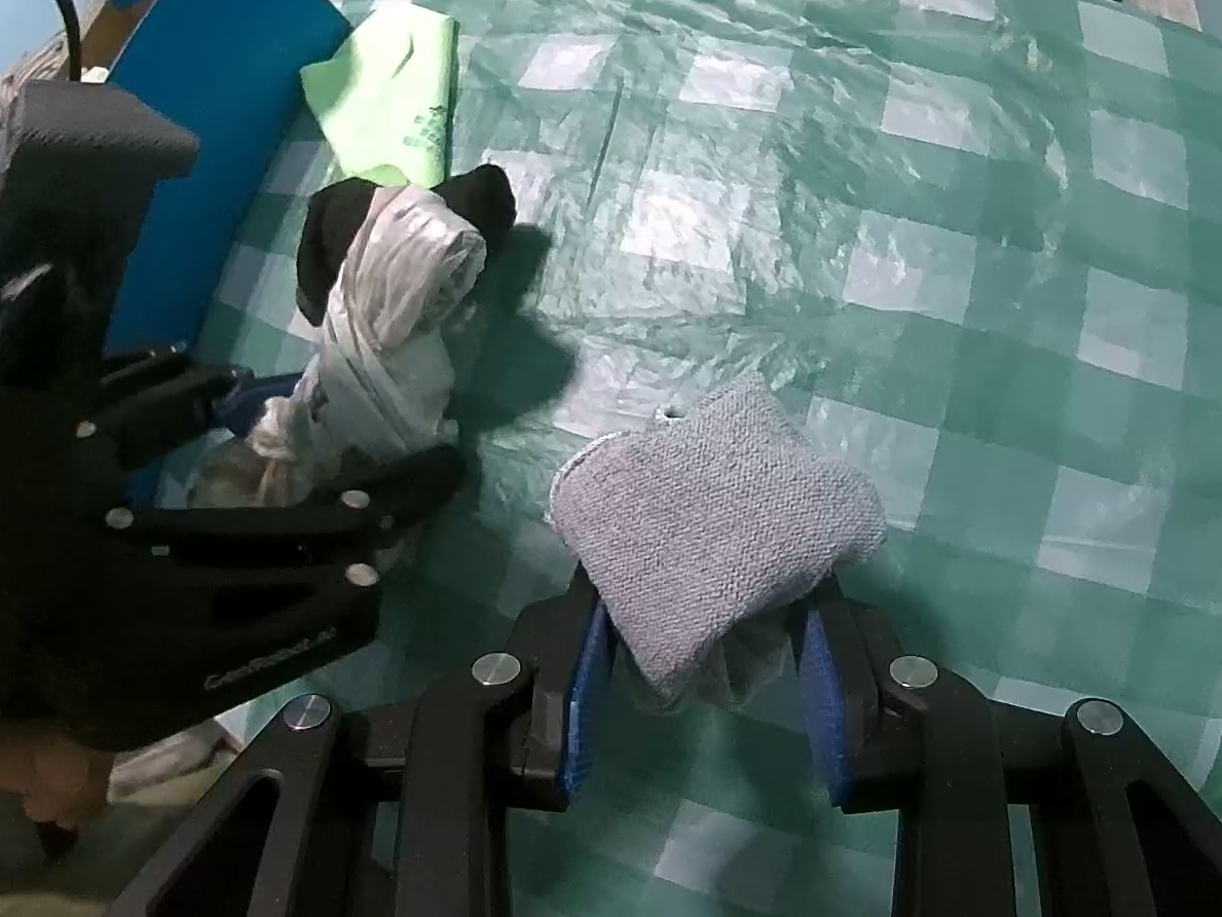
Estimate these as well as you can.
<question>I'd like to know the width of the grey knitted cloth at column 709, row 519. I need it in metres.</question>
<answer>0.042 m</answer>
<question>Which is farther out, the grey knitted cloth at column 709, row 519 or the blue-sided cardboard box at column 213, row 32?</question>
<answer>the blue-sided cardboard box</answer>
